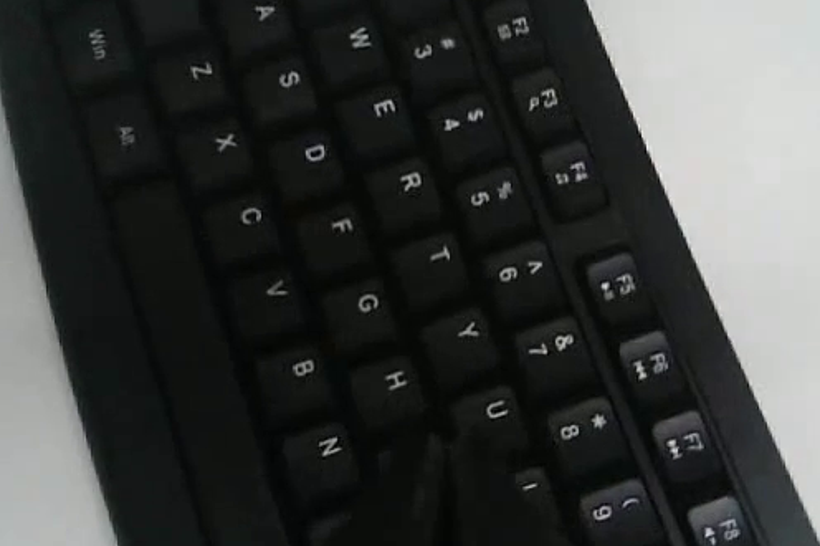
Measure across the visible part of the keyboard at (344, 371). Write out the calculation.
Real size ≈ 14.0 cm
Endpoints: (92, 449), (692, 265)
Size in the image = √((692 - 92)² + (449 - 265)²) = 628 px
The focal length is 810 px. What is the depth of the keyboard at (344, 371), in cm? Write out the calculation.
Distance from the camera = focal length × real size / size in the image = 810 × 14.0 / 628 = 18.1 cm
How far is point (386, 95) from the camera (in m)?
0.188
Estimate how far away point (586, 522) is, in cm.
17.0
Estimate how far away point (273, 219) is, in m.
0.185
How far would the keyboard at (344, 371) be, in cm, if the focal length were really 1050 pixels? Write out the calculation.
Distance from the camera = focal length × real size / size in the image = 1050 × 14.0 / 628 = 23.4 cm
